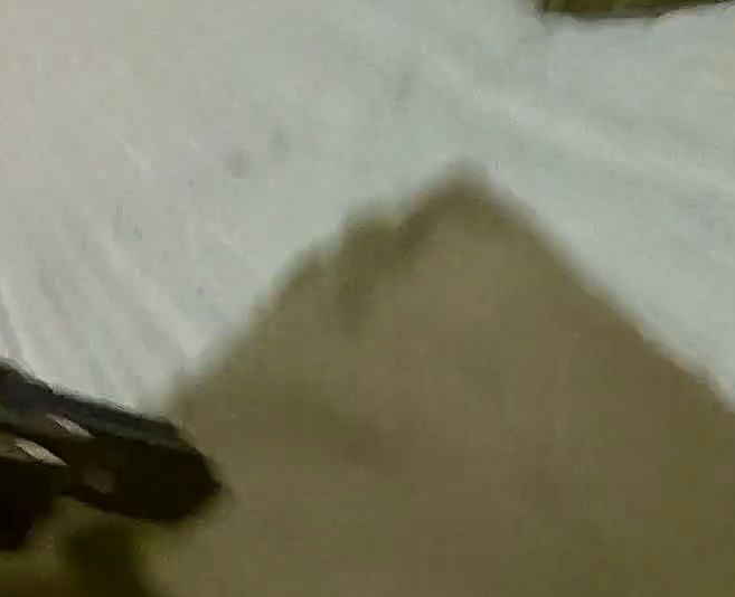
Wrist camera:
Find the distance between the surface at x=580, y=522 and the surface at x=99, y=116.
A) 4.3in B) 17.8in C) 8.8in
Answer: B)
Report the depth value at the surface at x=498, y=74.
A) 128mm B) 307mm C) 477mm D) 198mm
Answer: C)
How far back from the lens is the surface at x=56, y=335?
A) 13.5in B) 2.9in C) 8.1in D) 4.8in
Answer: A)
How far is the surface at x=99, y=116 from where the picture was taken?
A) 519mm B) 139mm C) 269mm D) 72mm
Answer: A)
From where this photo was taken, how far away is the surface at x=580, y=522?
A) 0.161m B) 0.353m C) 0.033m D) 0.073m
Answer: A)
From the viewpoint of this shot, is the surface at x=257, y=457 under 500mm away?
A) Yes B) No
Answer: A)
